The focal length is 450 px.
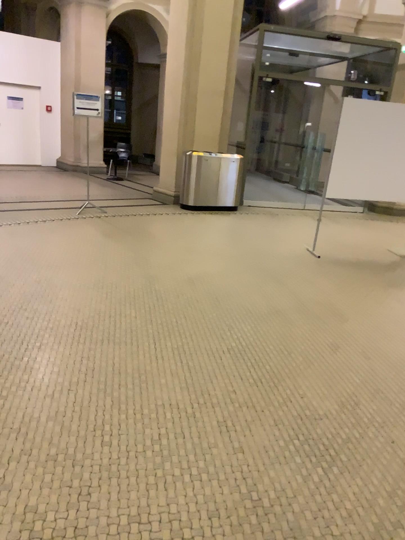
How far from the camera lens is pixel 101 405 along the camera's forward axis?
239 centimetres

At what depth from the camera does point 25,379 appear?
2.53m

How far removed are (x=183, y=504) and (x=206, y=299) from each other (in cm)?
225

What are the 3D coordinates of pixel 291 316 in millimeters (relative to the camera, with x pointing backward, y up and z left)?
(-3773, -444, -758)

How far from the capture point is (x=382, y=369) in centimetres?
306

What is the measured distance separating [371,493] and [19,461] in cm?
156

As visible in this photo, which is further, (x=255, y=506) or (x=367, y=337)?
(x=367, y=337)

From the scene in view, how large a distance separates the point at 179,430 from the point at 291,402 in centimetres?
71

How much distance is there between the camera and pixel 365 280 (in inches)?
192

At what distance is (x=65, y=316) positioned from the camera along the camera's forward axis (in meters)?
3.37

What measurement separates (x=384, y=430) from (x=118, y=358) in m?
1.62

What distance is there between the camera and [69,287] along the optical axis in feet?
12.9

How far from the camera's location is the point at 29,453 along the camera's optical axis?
6.57 feet

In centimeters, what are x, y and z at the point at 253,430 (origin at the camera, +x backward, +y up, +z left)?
(-231, -86, -27)

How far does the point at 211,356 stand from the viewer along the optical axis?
3.01m

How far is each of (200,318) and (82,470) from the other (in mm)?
1777

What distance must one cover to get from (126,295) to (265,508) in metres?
2.36

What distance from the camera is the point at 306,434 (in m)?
2.33

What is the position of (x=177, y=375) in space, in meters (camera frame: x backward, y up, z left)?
(-2.74, -0.69, 0.15)
